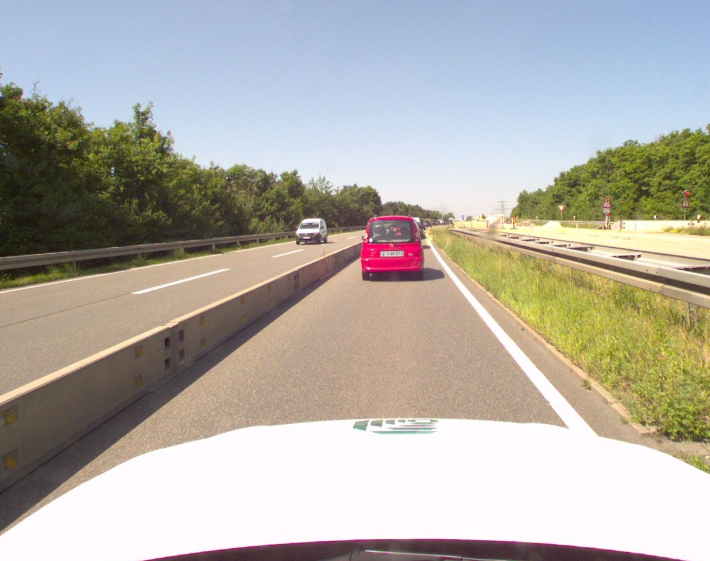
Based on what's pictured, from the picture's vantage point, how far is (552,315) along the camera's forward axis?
21.4 feet

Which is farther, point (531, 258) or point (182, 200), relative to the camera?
point (182, 200)

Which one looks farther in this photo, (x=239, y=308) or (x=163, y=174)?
(x=163, y=174)

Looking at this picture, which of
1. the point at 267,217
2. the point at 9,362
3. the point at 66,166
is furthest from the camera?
the point at 267,217

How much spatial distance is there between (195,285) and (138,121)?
797 inches

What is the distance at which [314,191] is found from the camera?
72848 millimetres

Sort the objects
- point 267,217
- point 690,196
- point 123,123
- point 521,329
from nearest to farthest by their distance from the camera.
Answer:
point 521,329
point 123,123
point 690,196
point 267,217

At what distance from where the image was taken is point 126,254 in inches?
792

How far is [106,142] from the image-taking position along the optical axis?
81.0 feet

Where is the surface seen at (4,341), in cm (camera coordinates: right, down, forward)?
(-461, 75, 740)

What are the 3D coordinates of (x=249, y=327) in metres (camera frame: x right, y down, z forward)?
(-1.51, 0.64, 7.90)

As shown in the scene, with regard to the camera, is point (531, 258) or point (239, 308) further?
point (531, 258)

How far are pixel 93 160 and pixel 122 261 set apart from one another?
4719 mm

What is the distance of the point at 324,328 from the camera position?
25.3ft

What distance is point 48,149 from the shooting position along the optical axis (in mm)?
20474

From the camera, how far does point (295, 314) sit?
8828 millimetres

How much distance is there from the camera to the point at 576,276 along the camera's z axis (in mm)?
8948

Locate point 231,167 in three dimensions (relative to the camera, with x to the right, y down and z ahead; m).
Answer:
(-12.49, -11.58, 53.81)

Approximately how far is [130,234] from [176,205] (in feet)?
18.4

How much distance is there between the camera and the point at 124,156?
2539 centimetres

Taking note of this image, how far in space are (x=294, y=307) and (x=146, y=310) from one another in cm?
261

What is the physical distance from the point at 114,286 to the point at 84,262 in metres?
7.41

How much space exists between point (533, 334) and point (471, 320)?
138 centimetres
